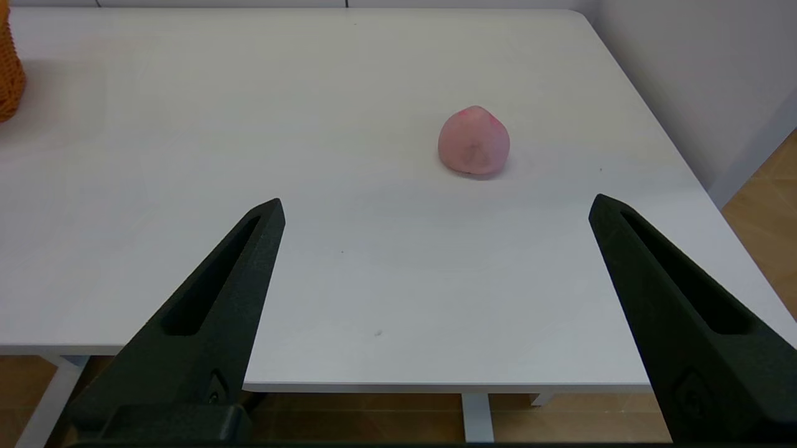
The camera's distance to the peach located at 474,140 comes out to thirty-six centimetres.
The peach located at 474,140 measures seven centimetres across.
